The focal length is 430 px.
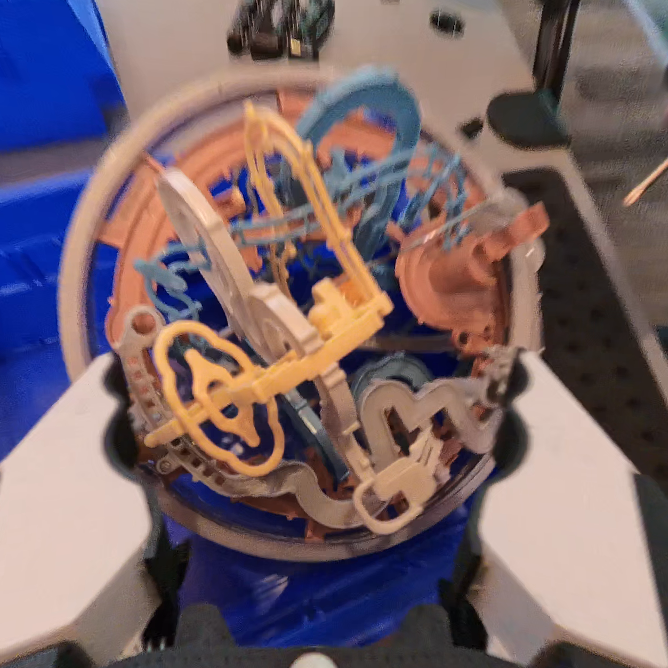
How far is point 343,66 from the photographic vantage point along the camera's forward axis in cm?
40.2

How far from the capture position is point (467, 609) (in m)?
0.12

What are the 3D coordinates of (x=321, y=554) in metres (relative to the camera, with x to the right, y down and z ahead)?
(-0.006, 0.097, 0.175)

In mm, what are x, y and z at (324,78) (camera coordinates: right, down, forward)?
(-4, -104, 194)

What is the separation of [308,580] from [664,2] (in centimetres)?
274.6

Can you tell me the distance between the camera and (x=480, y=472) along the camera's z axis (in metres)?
0.20

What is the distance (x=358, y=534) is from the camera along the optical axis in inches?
7.20

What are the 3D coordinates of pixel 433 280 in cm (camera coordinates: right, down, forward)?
(4.4, -2.2, 20.0)

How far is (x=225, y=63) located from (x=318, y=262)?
0.29m

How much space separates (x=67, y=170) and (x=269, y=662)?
1.164 ft

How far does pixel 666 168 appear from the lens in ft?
0.57

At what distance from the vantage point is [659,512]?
73 millimetres

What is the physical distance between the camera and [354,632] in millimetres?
141

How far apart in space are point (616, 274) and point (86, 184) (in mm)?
368

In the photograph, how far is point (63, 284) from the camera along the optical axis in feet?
0.52

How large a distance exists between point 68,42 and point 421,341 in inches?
10.27

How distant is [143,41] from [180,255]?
0.951 feet

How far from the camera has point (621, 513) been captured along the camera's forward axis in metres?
0.07
